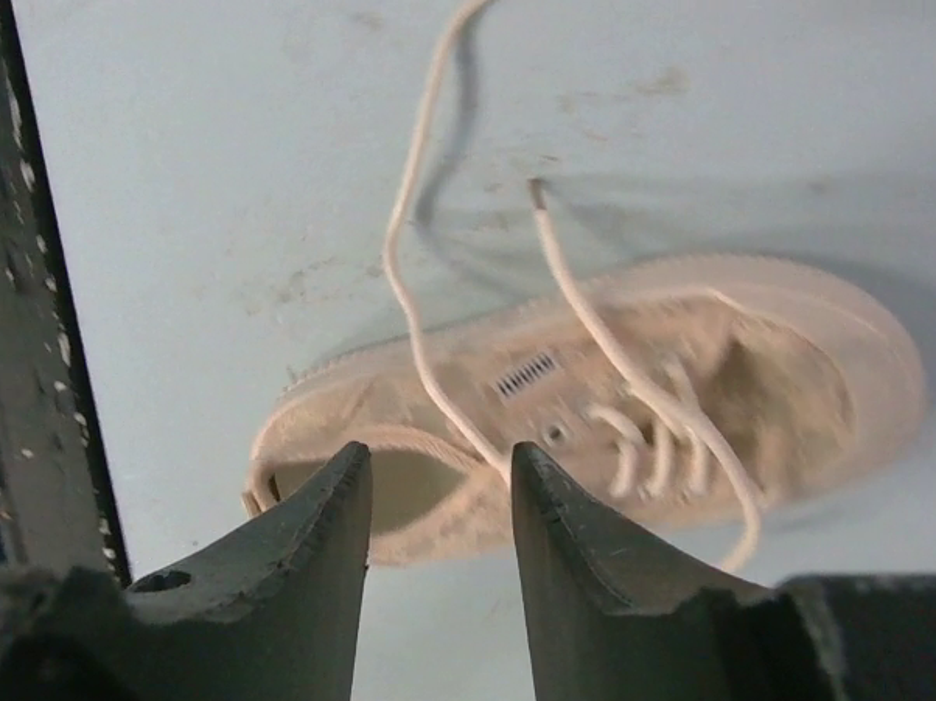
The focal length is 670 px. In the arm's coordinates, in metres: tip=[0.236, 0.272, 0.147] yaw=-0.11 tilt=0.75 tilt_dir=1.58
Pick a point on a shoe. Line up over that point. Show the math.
Shoe: pixel (776, 348)
Going straight down, the gripper lands at: (464, 398)
Error right in the picture ≈ 0.104 m
Error up in the picture ≈ 0.014 m
Picture right, in the arm's axes = (cos(yaw), sin(yaw)) = (cos(-0.11), sin(-0.11)) = (0.994, -0.110)
Picture up, in the arm's axes = (-sin(yaw), cos(yaw)) = (0.110, 0.994)
Move = error right · picture right + error up · picture up = 0.104 · (0.994, -0.110) + 0.014 · (0.110, 0.994) = (0.105, 0.002) m
Goal = tip + move = (0.236, 0.272) + (0.105, 0.002) = (0.341, 0.274) m
Distance to move = √(0.105² + 0.002²) = 0.105 m
Lined up to begin with (within 0.02 m)? 0.105 ≥ 0.02, so no
